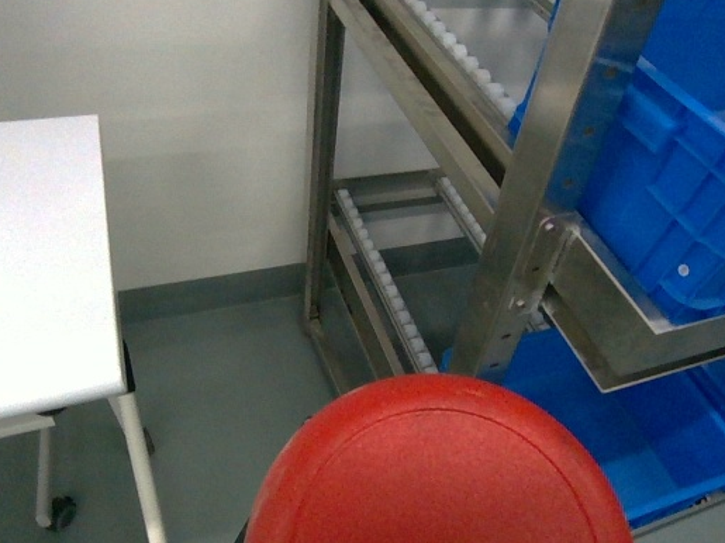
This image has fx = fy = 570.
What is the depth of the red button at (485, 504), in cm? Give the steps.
Real size ~ 4.3 cm
Endpoints: (254, 504), (620, 504)
Size in the image = 620 - 254 = 366 px
Distance = focal length * real size / size in the image = 570 * 4.3 / 366 = 6.7 cm
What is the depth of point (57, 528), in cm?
103.6
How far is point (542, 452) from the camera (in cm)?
6.7
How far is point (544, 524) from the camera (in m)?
0.065
